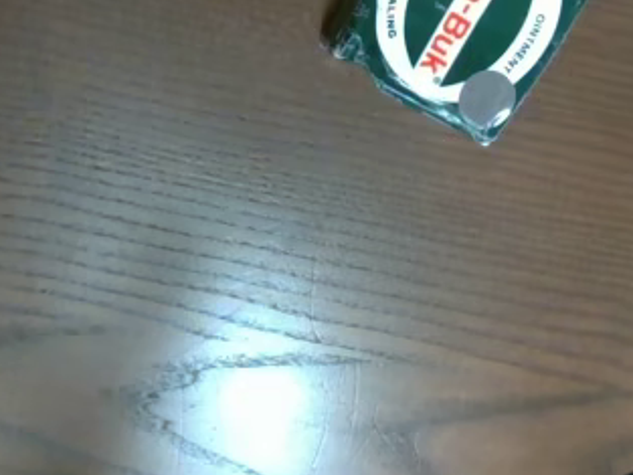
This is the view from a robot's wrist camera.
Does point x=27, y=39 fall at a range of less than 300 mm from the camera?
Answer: yes
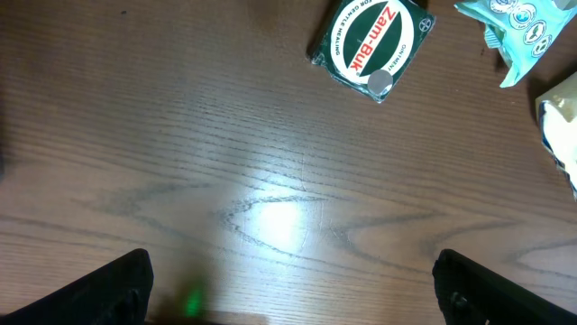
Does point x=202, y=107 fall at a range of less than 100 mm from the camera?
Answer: no
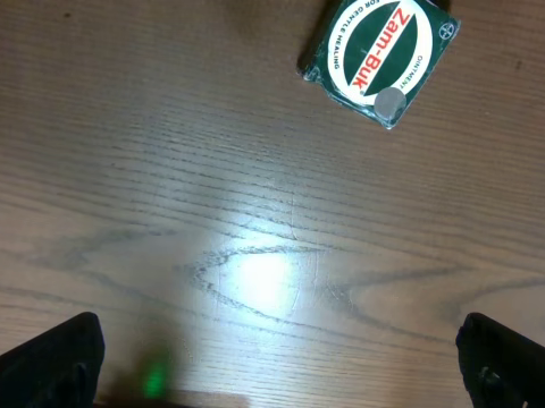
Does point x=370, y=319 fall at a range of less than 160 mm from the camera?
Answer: no
